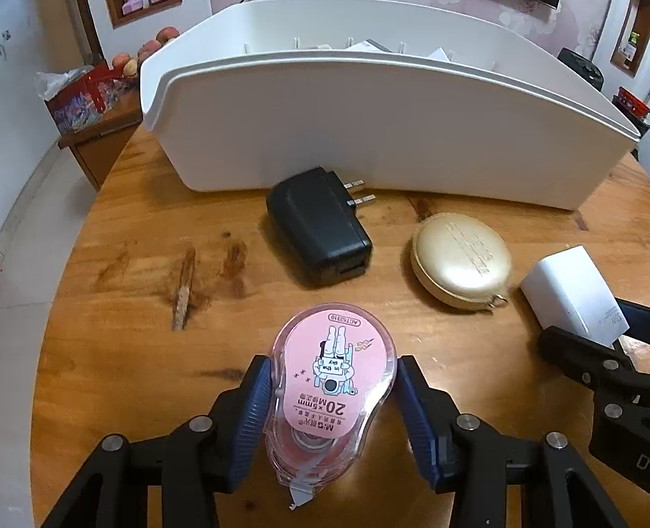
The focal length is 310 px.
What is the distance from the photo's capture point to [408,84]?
113 millimetres

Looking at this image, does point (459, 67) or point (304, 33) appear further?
point (304, 33)

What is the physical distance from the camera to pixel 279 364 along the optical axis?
10.0cm

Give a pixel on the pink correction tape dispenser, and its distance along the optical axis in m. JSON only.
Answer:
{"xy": [328, 390], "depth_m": 0.094}

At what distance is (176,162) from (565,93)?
30.1 cm

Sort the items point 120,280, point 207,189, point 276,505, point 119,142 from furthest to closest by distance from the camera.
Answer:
point 119,142 → point 207,189 → point 120,280 → point 276,505

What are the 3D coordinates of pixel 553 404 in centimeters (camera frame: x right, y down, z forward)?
(10.8, 6.5, 10.6)

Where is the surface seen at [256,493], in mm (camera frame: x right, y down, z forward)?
(-27, 86, 92)

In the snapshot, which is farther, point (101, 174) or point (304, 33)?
point (101, 174)

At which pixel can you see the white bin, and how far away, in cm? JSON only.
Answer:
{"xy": [381, 128], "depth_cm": 13.6}

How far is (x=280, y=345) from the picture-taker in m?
0.105

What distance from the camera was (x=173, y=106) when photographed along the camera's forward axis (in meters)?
0.119

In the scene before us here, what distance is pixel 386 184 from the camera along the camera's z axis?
170 mm

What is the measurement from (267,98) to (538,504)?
16.7cm

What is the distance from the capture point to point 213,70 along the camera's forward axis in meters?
0.106

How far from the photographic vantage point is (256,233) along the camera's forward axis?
16.1 centimetres

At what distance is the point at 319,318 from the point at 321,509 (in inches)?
2.92

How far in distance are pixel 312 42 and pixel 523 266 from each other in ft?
0.997

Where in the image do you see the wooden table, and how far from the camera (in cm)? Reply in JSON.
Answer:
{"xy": [129, 301], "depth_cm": 13.8}

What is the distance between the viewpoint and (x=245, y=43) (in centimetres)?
26.8
